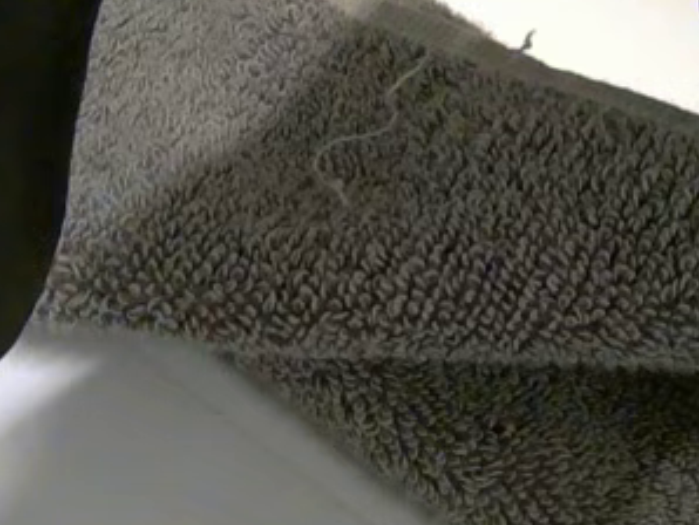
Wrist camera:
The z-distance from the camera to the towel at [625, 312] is 14.0 cm.
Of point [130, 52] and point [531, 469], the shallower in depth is point [531, 469].
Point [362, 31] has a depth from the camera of 17.5 cm.
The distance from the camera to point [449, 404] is 16.3 cm.
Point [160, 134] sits 16.7 cm from the camera.
